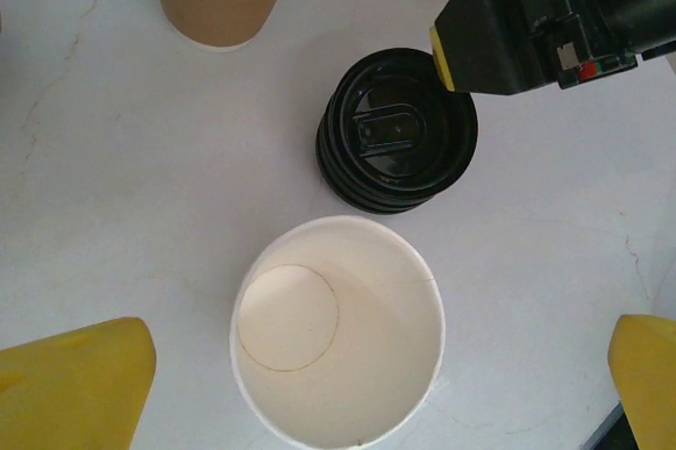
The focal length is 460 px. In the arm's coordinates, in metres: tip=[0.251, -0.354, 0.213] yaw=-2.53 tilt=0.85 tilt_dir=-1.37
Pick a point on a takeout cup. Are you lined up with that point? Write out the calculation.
Takeout cup: pixel (338, 340)
Where the gripper would land if lowered straight down: (242, 327)
Error right in the picture ≈ 0.056 m
Error up in the picture ≈ -0.007 m
Picture right, in the arm's axes = (cos(yaw), sin(yaw)) = (cos(-2.53), sin(-2.53)) = (-0.819, -0.574)
Picture up, in the arm's axes = (-sin(yaw), cos(yaw)) = (0.574, -0.819)
Move = error right * picture right + error up * picture up = 0.056 * (-0.819, -0.574) + (-0.007) * (0.574, -0.819) = (-0.050, -0.026) m
Target = tip + move = (0.251, -0.354) + (-0.050, -0.026) = (0.201, -0.380) m
Length of the move = sqrt((-0.050)^2 + (-0.026)^2) = 0.056 m
Lined up (within 0.02 m)? 0.056 >= 0.02, so no
